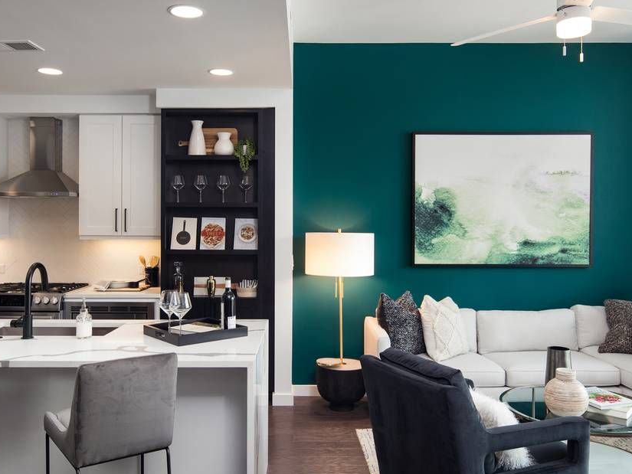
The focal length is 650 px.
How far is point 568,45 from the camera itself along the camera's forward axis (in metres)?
5.47

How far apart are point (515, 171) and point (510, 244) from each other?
61 centimetres

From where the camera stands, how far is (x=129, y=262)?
5.66 m

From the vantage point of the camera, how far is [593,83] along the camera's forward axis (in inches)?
216

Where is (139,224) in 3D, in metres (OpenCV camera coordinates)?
(-1.46, -0.10, 5.33)

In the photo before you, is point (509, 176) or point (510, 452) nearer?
point (510, 452)

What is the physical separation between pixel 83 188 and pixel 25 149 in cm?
75

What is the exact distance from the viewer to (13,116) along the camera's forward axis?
5475mm

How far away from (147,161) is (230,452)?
3.08 m

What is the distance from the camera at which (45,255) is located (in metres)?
5.66

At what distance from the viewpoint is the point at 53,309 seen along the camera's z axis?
4839 millimetres

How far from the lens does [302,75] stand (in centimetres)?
545

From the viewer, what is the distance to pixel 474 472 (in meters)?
2.39

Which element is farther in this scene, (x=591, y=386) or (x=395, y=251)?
(x=395, y=251)

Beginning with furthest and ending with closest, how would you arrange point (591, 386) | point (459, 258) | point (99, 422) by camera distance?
point (459, 258) > point (591, 386) > point (99, 422)

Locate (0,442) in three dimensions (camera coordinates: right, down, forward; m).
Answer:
(-1.43, 0.93, 2.85)

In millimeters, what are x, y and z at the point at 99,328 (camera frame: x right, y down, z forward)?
(-1148, 490, 3383)

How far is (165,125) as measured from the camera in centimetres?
523

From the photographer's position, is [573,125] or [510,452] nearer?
[510,452]

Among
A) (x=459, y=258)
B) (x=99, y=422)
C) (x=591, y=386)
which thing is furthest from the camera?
(x=459, y=258)

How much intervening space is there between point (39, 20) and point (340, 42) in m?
2.66

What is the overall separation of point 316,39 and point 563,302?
118 inches

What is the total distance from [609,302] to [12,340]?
13.8ft
